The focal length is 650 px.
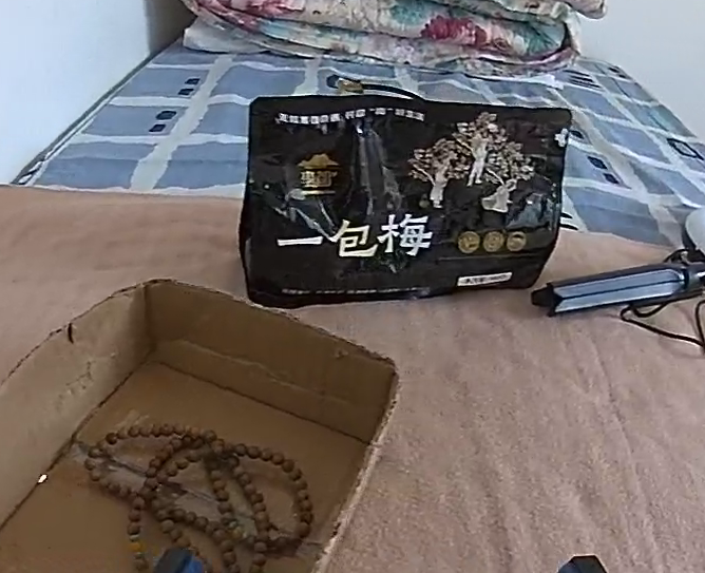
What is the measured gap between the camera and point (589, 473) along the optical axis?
14.15 inches

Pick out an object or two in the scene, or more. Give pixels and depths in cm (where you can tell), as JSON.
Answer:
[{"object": "black snack bag", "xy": [403, 206], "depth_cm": 45.8}, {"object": "brown bead necklace", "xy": [214, 491]}]

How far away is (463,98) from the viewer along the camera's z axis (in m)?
0.994

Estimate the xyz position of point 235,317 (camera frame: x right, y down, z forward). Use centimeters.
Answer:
(-6.5, 1.6, 35.9)

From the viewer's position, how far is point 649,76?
1576 millimetres

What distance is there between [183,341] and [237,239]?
0.161m

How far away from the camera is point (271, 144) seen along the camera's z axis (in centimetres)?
41.2

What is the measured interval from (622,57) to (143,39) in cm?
119.2

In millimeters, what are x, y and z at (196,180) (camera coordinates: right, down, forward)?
(-156, -110, 643)

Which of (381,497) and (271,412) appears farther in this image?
(271,412)

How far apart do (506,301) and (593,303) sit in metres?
0.071

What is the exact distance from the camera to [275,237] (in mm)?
435

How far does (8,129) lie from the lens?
0.635m

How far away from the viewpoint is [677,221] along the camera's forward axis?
725 mm

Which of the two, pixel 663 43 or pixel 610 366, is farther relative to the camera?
pixel 663 43

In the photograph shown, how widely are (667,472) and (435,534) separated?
16.6 centimetres

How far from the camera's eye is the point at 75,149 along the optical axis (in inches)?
27.93

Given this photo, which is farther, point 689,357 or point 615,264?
point 615,264
